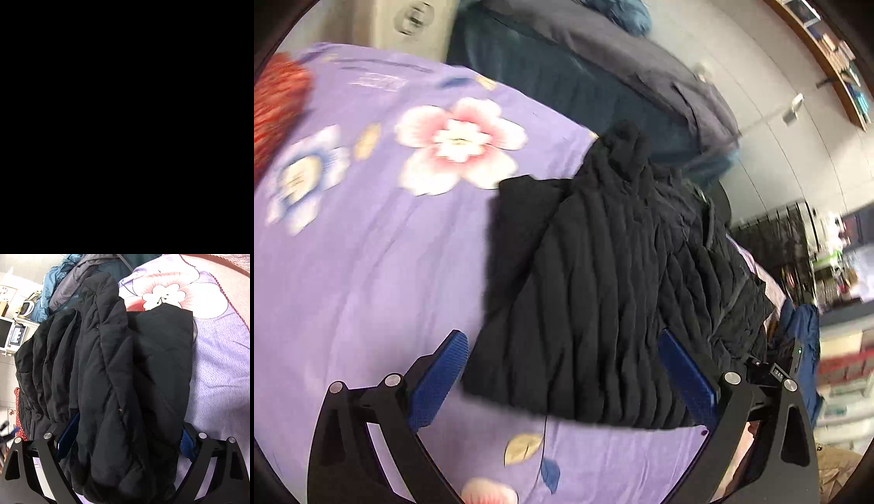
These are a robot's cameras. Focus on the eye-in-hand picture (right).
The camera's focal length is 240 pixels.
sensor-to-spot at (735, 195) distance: 120.8 cm
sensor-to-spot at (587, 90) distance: 69.0 cm
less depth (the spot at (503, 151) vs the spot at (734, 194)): the spot at (503, 151)
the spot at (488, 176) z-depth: 21.6 cm
